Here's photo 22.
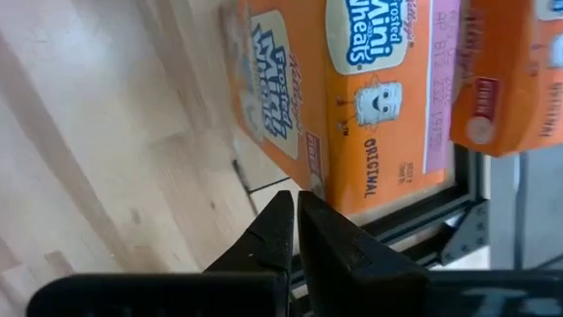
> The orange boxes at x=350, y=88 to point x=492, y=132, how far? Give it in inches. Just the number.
2.3
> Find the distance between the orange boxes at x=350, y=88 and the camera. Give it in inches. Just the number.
3.4
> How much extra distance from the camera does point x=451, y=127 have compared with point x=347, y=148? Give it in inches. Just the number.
1.3
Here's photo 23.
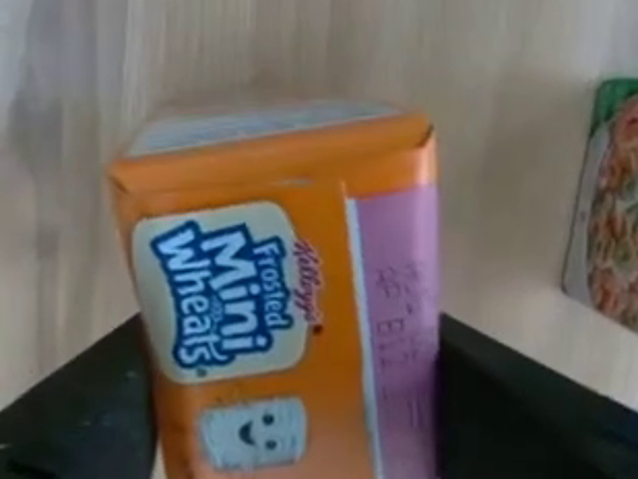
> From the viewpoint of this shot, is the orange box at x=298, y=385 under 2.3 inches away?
nope
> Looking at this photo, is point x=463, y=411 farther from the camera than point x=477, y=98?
nope
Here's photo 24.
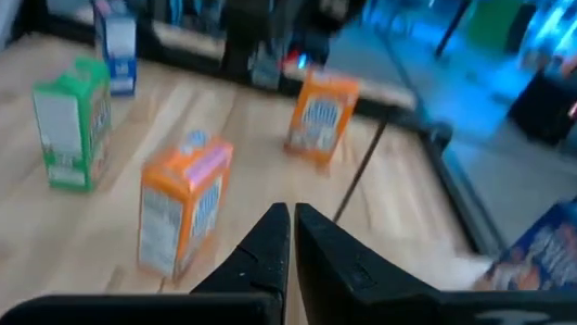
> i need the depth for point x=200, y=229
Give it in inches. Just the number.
12.0
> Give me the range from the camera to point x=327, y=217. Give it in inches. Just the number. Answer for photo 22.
3.3
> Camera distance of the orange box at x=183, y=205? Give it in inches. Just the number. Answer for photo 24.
10.0
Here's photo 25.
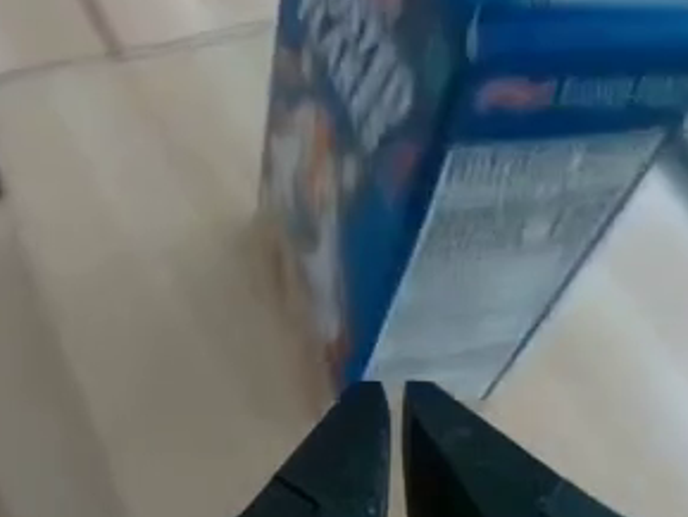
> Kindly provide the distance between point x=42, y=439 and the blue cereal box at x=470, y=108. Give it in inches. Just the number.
6.7
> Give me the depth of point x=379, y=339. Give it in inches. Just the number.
5.8
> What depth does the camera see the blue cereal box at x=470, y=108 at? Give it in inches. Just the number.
4.1
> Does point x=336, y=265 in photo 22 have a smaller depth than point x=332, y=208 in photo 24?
yep
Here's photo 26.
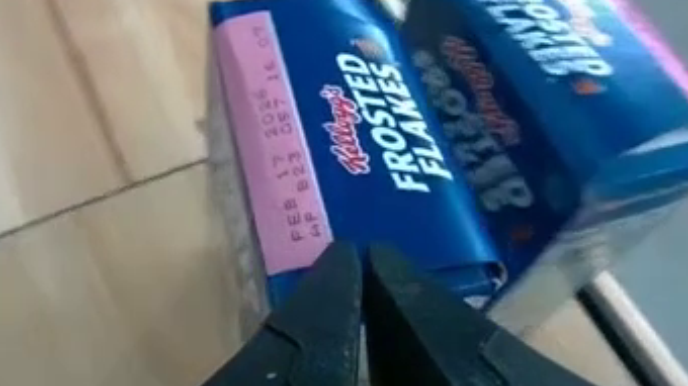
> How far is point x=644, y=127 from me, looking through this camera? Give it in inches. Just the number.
5.2
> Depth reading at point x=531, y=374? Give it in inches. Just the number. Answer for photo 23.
3.3
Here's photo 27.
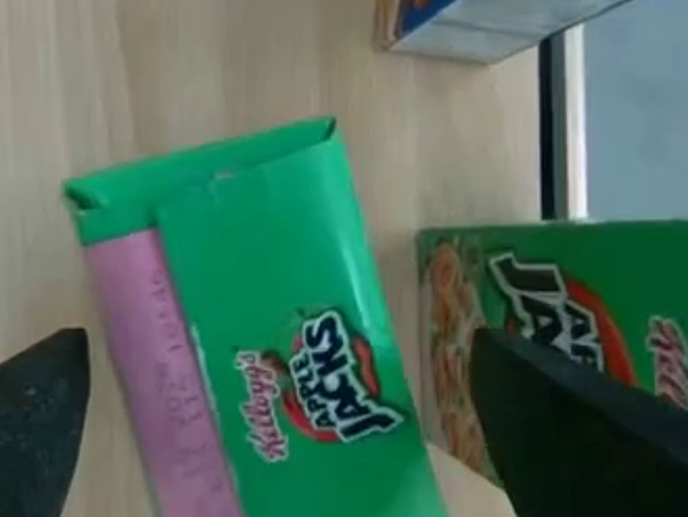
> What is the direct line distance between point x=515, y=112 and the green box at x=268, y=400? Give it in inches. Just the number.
7.2
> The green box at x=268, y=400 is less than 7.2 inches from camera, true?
yep
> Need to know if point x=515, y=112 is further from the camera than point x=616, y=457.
yep
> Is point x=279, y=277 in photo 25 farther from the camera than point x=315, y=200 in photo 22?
yep
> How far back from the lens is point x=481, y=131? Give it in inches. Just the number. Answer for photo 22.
4.5
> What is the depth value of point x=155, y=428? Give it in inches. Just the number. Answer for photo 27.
3.6
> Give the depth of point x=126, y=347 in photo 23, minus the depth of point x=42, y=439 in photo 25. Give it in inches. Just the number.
-5.2
